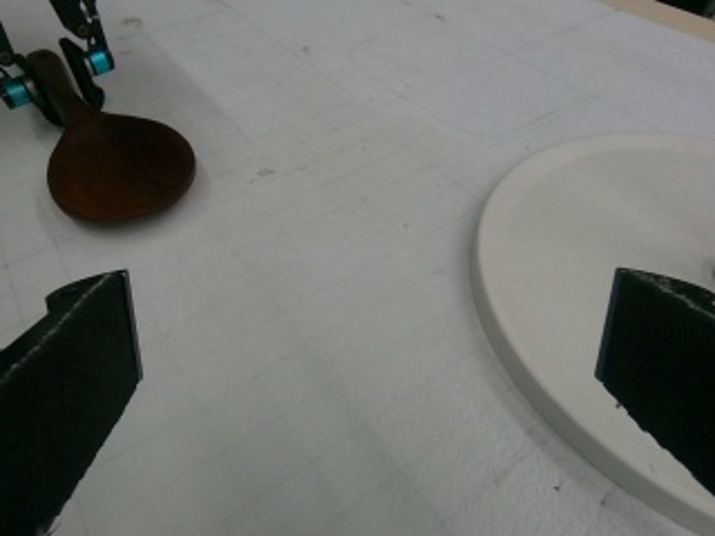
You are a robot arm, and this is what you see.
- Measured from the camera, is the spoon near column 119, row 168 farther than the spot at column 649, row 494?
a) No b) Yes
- b
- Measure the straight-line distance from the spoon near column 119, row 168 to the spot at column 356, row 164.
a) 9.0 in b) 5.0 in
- b
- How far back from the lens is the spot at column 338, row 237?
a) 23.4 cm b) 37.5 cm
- a
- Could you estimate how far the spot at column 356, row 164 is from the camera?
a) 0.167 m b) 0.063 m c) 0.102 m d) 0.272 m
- d
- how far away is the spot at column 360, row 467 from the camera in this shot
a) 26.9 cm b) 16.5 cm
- b
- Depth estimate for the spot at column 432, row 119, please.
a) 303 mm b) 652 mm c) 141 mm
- a
